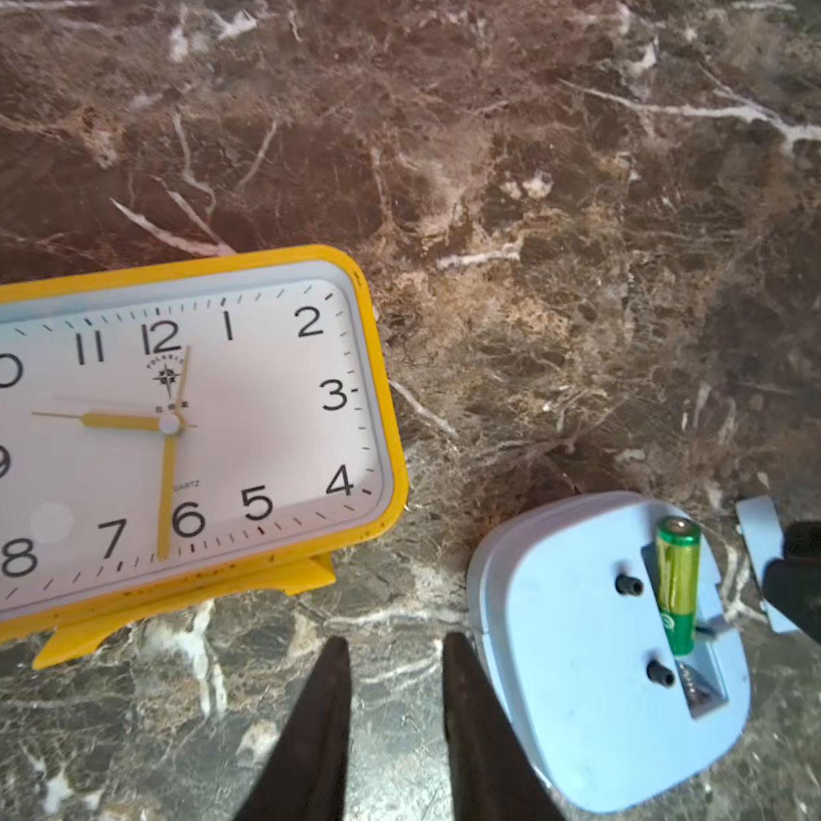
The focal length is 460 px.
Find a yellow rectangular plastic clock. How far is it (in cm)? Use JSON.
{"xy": [136, 437], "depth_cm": 15.4}
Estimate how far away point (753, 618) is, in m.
0.219
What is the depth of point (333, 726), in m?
0.071
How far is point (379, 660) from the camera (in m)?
0.185
